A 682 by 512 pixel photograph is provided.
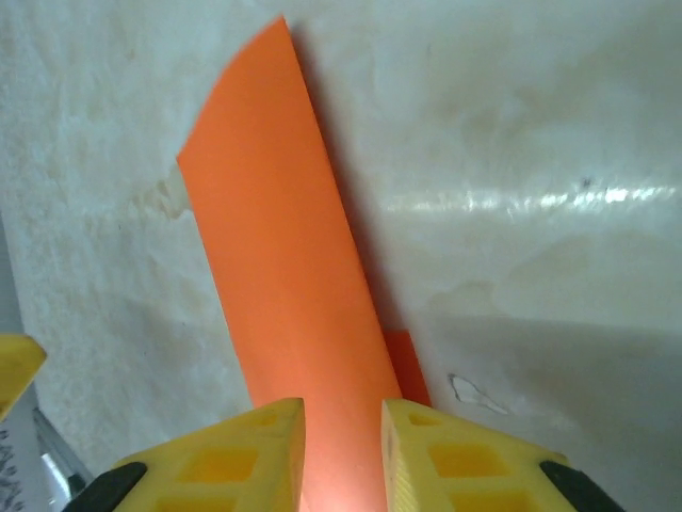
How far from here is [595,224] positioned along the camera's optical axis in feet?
0.275

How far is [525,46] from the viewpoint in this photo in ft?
0.286

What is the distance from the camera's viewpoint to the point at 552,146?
0.087m

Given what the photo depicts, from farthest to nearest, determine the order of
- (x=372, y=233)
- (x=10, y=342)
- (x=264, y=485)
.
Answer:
(x=10, y=342)
(x=372, y=233)
(x=264, y=485)

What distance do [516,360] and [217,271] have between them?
0.415 feet

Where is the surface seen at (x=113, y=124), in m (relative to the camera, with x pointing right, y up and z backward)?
(-0.133, 0.080, -0.243)

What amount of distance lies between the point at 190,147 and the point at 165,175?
38mm

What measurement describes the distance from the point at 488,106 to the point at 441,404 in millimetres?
79

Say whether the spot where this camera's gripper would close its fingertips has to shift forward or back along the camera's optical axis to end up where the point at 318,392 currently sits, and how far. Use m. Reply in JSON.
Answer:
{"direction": "forward", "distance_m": 0.044}

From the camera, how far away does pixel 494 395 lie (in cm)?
10.5

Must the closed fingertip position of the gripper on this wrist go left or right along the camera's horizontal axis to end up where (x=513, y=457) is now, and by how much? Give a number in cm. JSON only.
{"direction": "right", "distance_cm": 2.6}

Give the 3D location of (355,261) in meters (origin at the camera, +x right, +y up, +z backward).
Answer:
(0.004, 0.000, -0.123)

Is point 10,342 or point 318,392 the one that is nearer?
point 318,392

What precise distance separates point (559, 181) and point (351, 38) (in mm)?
70

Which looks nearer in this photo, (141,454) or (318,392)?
(141,454)

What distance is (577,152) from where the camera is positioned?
3.30 inches

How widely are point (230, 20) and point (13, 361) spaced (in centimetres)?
19.4

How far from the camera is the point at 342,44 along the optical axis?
4.70 inches

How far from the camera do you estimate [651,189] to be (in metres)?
0.077

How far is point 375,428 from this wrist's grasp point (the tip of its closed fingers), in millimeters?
35

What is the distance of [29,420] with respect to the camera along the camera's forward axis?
642 mm

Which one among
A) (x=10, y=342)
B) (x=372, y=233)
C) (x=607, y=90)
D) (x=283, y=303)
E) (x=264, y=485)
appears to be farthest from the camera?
(x=10, y=342)

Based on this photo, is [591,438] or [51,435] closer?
[591,438]

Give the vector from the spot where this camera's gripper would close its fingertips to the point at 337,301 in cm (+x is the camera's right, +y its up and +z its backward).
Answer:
(-0.2, 2.3, -3.4)

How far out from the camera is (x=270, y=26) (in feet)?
0.421

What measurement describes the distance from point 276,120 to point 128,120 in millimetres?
139

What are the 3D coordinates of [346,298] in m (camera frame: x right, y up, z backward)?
(0.002, -0.011, -0.125)
